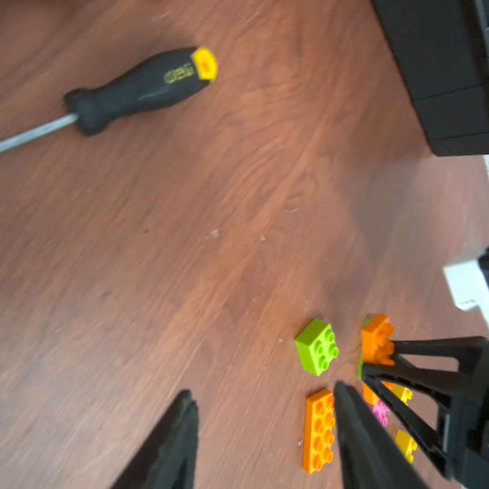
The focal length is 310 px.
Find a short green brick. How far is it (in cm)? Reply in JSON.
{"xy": [314, 343], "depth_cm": 27.3}
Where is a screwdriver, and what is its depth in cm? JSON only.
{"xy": [174, 73], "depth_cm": 17.6}
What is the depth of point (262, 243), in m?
0.255
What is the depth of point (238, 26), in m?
0.235
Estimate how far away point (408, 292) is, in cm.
42.7
